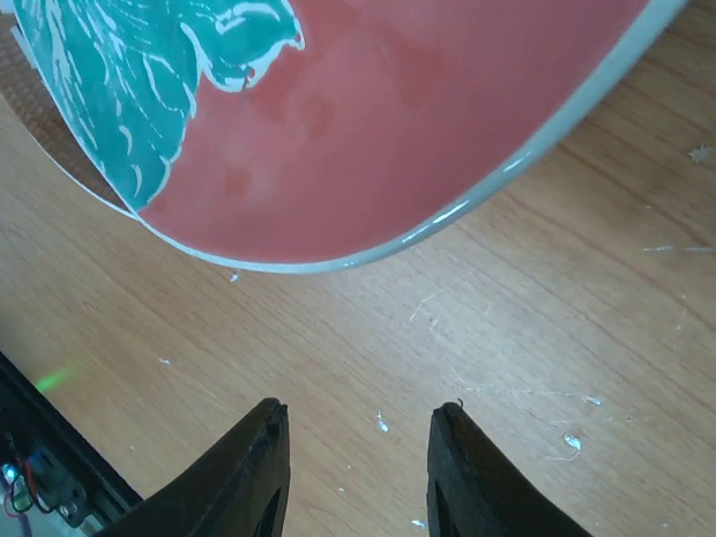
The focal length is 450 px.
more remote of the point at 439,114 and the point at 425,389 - The point at 425,389
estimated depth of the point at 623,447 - 15 cm
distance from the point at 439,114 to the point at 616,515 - 15 cm
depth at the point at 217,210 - 12 cm
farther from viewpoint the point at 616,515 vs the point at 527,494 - The point at 616,515
